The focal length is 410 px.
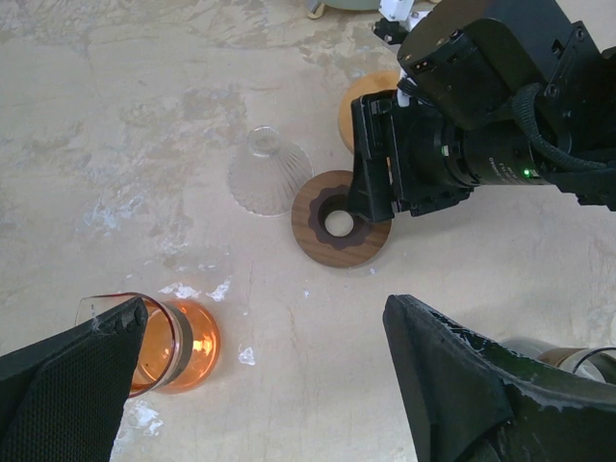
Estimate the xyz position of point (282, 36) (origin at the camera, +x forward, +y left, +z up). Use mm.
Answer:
(503, 32, 237)

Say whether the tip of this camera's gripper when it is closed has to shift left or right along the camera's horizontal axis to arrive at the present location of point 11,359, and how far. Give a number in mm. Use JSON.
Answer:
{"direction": "left", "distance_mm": 53}

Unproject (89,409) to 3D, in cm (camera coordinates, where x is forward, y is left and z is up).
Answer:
(10.4, 5.7, -4.6)

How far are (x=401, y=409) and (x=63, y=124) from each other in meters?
0.48

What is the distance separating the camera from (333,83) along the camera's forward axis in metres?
0.49

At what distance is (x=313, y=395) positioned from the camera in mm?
393

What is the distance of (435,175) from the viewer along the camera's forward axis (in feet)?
1.00

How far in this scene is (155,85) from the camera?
48.1 centimetres

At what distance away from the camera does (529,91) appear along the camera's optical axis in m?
0.20

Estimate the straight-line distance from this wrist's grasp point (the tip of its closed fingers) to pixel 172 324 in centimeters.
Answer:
15.9

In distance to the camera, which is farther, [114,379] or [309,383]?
[309,383]

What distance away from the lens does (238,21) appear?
1.667 feet

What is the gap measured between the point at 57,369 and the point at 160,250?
0.35 m

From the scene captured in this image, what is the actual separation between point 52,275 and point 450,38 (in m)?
0.42

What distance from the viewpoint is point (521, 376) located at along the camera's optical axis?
0.08 metres

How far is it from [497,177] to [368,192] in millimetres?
105

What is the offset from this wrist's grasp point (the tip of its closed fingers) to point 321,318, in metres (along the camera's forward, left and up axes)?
(0.265, -0.026, -0.061)

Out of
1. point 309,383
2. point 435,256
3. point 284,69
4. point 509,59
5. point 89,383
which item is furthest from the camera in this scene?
point 284,69

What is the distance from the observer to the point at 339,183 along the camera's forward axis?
1.386ft

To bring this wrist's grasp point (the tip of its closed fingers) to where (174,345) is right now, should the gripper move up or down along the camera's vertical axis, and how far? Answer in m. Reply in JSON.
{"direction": "down", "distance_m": 0.053}

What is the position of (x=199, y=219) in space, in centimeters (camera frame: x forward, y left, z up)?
(43.8, 11.6, 1.2)

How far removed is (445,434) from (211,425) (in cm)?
33.1

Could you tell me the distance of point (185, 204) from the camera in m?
0.44

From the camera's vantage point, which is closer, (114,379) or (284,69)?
(114,379)

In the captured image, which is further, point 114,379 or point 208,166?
point 208,166

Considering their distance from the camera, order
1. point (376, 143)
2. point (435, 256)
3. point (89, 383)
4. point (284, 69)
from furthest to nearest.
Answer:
point (284, 69) → point (435, 256) → point (376, 143) → point (89, 383)

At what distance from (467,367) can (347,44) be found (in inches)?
18.93
